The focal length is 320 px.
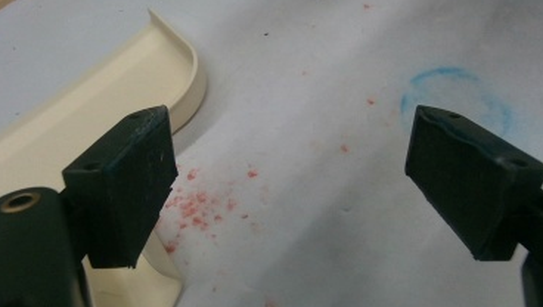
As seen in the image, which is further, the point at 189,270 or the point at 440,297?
the point at 189,270

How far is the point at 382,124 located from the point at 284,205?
0.061m

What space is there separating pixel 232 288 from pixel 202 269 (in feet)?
0.054

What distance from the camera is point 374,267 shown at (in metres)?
0.125

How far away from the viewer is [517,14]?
0.163m

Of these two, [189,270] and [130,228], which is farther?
[189,270]

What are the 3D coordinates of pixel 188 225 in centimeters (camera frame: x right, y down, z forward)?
(-3.9, 3.4, 15.3)

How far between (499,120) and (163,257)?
0.161 meters

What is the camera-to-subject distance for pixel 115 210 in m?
0.073

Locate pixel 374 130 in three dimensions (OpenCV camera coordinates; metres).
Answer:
(0.049, -0.011, 0.152)

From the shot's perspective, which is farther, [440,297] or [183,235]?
[183,235]

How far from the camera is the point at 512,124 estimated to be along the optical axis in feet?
0.449

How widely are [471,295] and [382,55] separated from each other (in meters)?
0.120

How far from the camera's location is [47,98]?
0.227m

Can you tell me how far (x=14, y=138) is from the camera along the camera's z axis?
0.691 ft

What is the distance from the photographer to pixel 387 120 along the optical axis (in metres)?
0.153

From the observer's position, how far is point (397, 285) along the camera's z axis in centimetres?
12.0
